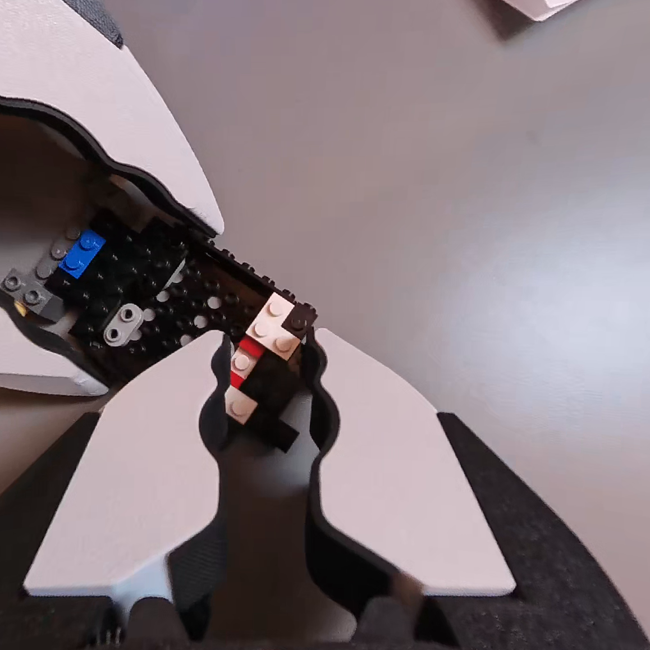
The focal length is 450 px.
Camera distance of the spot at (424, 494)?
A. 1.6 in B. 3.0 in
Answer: B
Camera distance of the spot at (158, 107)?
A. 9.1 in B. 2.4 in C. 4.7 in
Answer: C
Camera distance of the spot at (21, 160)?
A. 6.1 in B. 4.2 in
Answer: A
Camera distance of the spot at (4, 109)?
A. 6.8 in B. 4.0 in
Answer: B
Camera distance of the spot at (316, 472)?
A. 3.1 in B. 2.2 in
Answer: A
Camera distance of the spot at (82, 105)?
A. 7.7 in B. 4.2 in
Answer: B
